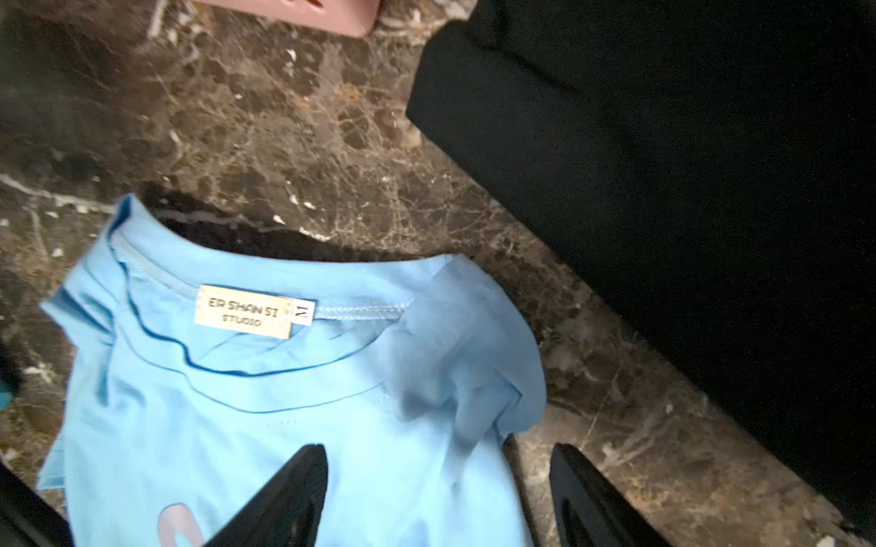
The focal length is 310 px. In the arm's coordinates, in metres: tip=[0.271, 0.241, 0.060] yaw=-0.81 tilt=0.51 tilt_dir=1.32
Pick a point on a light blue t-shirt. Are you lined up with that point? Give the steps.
Light blue t-shirt: at (409, 379)
Where the gripper would land: (455, 412)
Gap right in the picture ~ -0.019 m
Gap up in the picture ~ 0.012 m
Picture right, in the arm's axes = (cos(yaw), sin(yaw)) = (cos(-0.81), sin(-0.81)) = (0.689, -0.724)
Picture up, in the arm's axes = (-sin(yaw), cos(yaw)) = (0.724, 0.689)
Move = gap right * picture right + gap up * picture up = -0.019 * (0.689, -0.724) + 0.012 * (0.724, 0.689) = (-0.004, 0.022) m
Target = tip + move = (0.271, 0.241) + (-0.004, 0.022) = (0.267, 0.263) m
Length of the move = sqrt((-0.004)**2 + 0.022**2) = 0.022 m
Lined up (within 0.02 m)? 0.022 >= 0.02, so no
